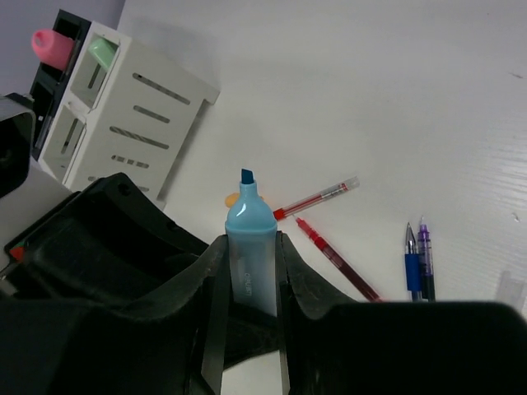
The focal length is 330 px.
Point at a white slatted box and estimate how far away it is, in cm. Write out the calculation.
Location: (123, 119)
Opposite edges: (64, 95), (177, 152)
Apparent size = sqrt((177 - 64)^2 + (152 - 95)^2) = 127 px
Real size: about 14.6 cm
Depth = focal length * real size / apparent size = 330 * 14.6 / 127 = 37.9 cm
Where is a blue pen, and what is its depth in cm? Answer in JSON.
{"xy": [410, 257], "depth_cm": 25.8}
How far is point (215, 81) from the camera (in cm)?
43.2
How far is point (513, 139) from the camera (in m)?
0.236
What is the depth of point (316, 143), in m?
0.330
